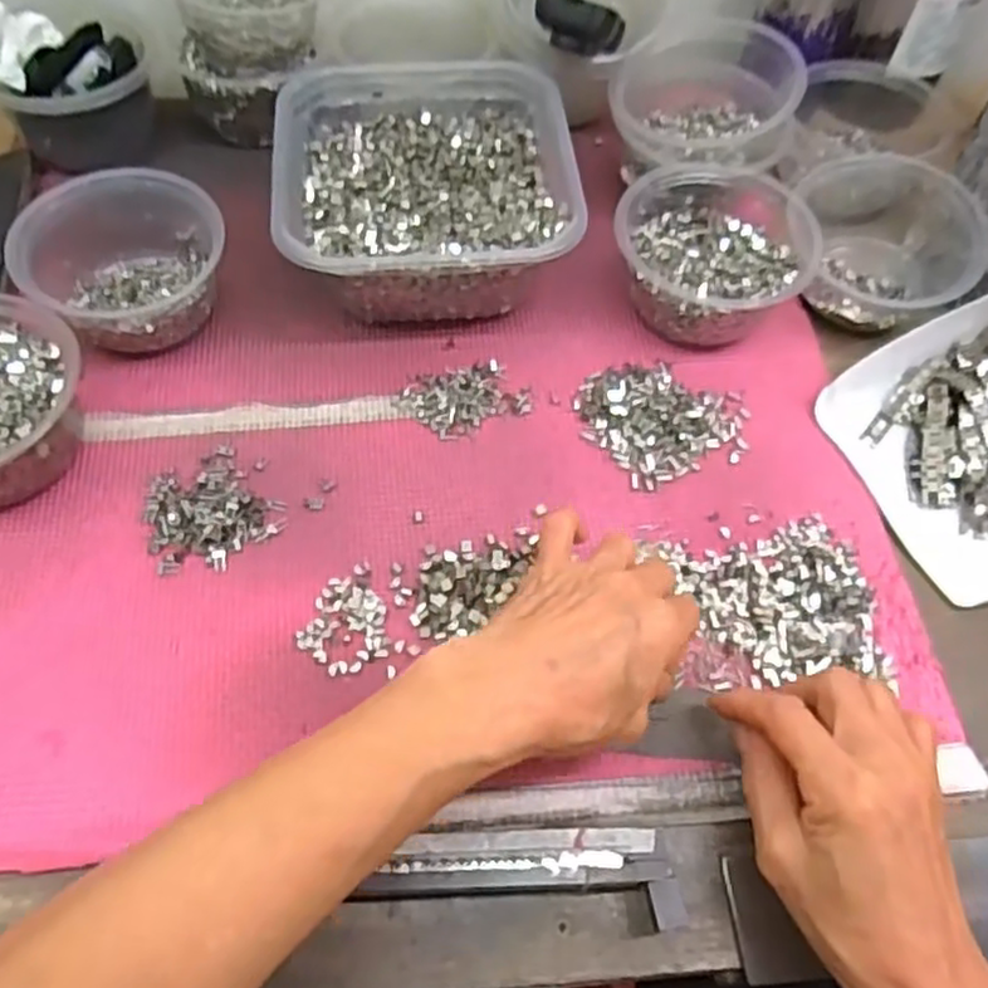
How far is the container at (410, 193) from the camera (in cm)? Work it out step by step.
Endpoints: (271, 197), (585, 197)
Actual size ≈ 19.6 cm
Apparent size = 585 − 271 = 314 px
Focal length ≈ 820 px
Distance = focal length × actual size ÷ apparent size = 820 × 19.6 ÷ 314 = 51.2 cm
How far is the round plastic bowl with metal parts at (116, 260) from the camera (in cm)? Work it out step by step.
Endpoints: (6, 249), (224, 249)
Actual size ≈ 12.7 cm
Apparent size = 224 − 6 = 218 px
Distance = focal length × actual size ÷ apparent size = 820 × 12.7 ÷ 218 = 47.8 cm
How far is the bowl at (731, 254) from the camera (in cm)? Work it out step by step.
Endpoints: (616, 241), (822, 241)
Actual size ≈ 12.6 cm
Apparent size = 822 − 616 = 206 px
Distance = focal length × actual size ÷ apparent size = 820 × 12.6 ÷ 206 = 50.2 cm
